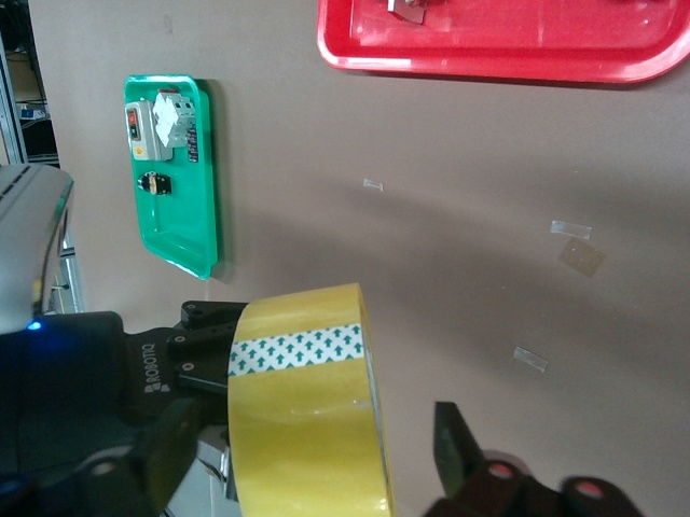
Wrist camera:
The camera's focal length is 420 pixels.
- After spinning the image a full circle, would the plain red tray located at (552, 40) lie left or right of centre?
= right
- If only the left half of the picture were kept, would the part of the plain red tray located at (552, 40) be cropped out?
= yes
